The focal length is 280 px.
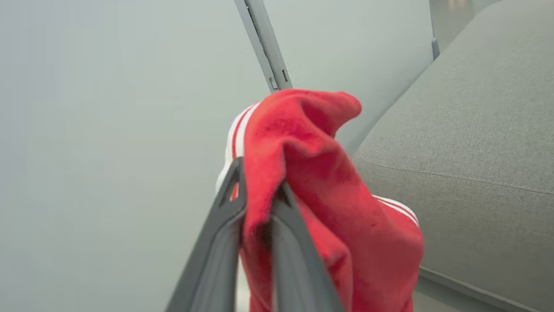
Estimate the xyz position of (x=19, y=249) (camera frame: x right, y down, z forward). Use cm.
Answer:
(-43.3, 15.9, 41.4)

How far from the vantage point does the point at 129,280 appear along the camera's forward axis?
55.1 cm

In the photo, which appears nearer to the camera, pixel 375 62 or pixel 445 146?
pixel 445 146

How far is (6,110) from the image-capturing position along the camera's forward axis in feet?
1.239

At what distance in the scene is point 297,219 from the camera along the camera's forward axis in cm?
7.3

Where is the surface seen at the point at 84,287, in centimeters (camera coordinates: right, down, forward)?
(-36.7, 25.3, 49.2)

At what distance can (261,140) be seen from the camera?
94 millimetres

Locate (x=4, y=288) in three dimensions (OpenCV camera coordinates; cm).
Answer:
(-45.6, 22.5, 40.5)

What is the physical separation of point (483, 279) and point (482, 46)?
1.985 feet

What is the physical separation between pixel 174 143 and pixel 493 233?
577 mm

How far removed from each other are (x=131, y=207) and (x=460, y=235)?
59.4 centimetres

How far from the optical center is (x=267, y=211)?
76 mm

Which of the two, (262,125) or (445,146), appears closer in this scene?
(262,125)

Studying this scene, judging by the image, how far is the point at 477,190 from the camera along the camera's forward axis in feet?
1.468

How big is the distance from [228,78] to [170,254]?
428 millimetres

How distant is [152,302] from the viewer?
1.937ft

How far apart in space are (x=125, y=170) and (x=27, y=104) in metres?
0.196

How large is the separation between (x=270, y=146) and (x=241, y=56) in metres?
0.633

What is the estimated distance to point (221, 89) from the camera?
644 millimetres

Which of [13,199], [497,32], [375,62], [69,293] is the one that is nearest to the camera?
[13,199]

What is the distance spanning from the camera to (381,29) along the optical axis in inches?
41.83

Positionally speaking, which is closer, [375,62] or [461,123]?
[461,123]

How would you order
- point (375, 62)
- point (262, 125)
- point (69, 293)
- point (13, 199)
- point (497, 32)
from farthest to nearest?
point (375, 62)
point (497, 32)
point (69, 293)
point (13, 199)
point (262, 125)
